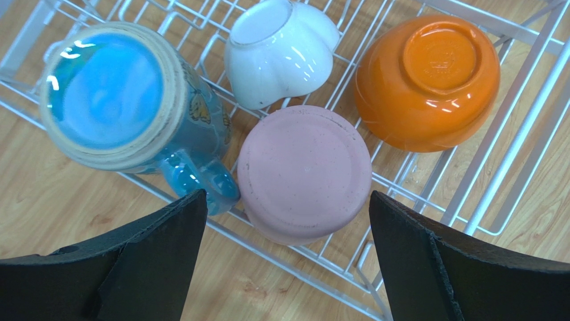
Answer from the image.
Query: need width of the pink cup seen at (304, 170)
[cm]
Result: 6.0
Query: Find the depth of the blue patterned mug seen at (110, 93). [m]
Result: 0.156
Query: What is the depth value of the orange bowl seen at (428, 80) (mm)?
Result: 205
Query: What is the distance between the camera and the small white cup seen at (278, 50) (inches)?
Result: 7.9
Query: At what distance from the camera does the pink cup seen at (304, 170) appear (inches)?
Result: 5.1
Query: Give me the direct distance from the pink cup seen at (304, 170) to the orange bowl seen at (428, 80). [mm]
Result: 135
